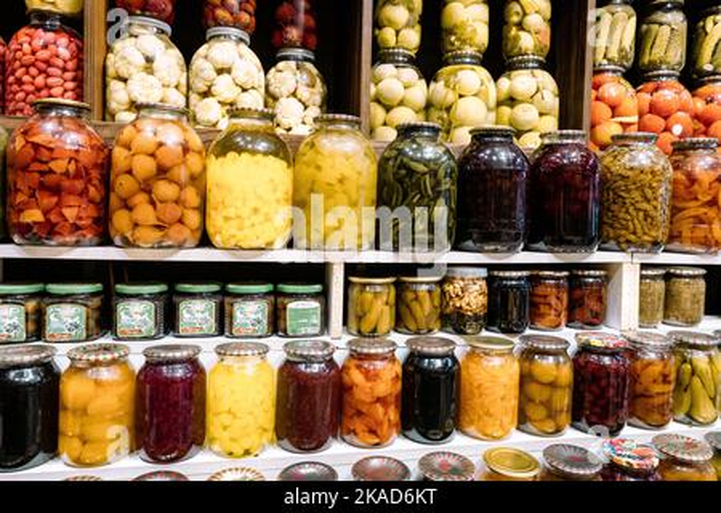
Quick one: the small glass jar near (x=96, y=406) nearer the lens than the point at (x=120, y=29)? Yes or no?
yes
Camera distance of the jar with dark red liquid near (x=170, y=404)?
It's 101.3cm away.
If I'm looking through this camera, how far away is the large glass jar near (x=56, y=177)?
It's 97.9cm away.
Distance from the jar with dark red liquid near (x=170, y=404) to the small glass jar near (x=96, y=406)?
approx 10.2cm
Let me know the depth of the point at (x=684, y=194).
Roughly 126.4cm from the viewpoint.
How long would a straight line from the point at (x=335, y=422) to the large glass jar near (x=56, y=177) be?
About 55.6cm.
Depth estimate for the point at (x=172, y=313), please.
It's 111.1cm away.
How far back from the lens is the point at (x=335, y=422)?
Maybe 109.7cm.
